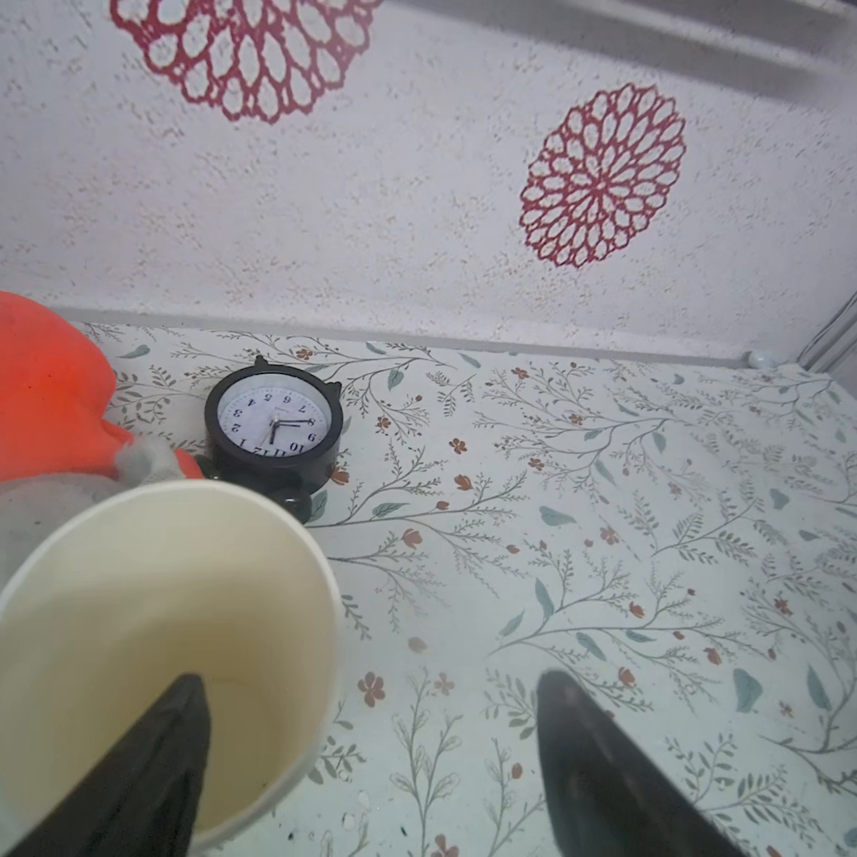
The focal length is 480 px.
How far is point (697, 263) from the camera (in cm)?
56.1
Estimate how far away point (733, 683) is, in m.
0.321
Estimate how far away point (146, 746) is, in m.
0.070
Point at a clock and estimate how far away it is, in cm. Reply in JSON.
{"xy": [272, 412], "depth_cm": 36.2}
